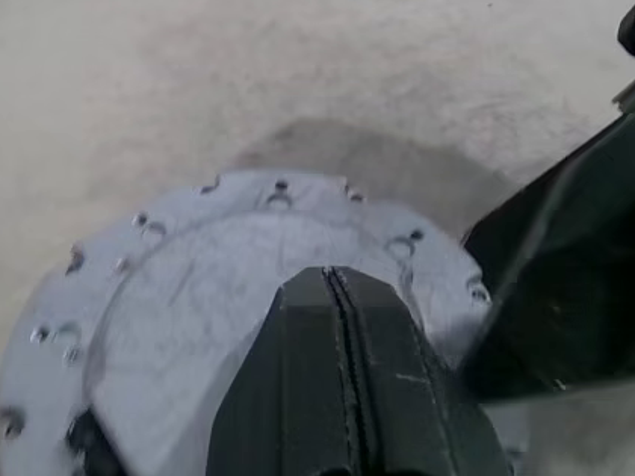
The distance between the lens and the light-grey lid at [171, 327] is 3.9 inches.
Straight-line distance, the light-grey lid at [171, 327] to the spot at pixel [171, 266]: 0.5 inches.
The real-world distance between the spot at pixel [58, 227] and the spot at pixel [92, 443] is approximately 3.3 inches.
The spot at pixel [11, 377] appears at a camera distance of 3.7 inches.
